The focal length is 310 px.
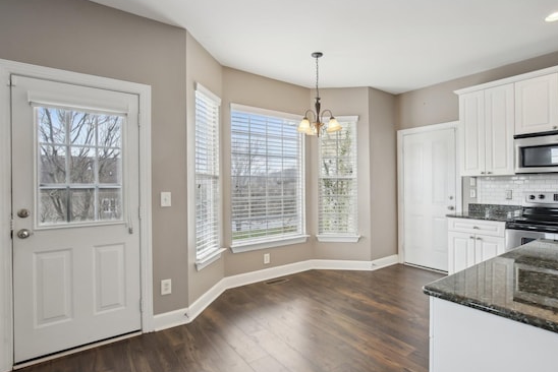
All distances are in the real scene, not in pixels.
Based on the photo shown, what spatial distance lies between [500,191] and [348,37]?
2690 millimetres

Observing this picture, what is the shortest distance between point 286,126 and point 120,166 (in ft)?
7.59

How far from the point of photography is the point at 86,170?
2.53 m

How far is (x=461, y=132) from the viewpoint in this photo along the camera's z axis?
12.5 feet

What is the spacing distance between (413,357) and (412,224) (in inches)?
108

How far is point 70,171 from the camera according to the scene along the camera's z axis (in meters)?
2.48

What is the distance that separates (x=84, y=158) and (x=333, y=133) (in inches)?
125

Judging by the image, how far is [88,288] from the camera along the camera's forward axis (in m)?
2.54

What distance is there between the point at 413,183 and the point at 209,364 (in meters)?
3.74

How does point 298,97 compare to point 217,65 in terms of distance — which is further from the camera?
point 298,97

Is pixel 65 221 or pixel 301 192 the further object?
pixel 301 192

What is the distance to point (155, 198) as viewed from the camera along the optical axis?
110 inches

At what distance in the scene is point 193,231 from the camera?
3137mm

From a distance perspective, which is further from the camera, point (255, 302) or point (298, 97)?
point (298, 97)

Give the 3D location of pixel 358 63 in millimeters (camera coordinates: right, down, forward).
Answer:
(959, -1467, 3651)

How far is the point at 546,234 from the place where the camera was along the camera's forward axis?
294 cm

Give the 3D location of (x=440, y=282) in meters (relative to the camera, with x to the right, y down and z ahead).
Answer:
(0.64, 0.38, 1.22)

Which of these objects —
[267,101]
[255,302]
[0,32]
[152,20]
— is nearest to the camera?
[0,32]

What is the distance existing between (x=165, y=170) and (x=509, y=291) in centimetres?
260

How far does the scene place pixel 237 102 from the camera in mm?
3922

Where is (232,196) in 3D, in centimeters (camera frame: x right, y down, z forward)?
(-56, 13, 389)

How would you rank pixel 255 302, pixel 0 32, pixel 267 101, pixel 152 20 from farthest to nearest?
pixel 267 101 → pixel 255 302 → pixel 152 20 → pixel 0 32

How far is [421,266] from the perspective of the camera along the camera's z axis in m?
4.61
